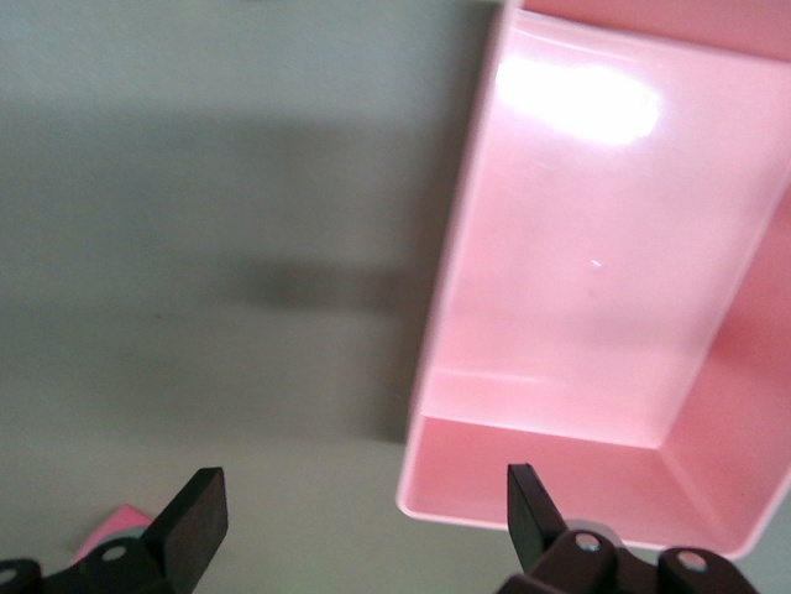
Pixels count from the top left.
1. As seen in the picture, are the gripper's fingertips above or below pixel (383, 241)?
below
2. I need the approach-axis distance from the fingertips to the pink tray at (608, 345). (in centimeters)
20.5 cm
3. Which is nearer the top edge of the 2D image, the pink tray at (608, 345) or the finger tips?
the pink tray at (608, 345)
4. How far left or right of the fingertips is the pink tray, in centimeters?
17.6 cm right
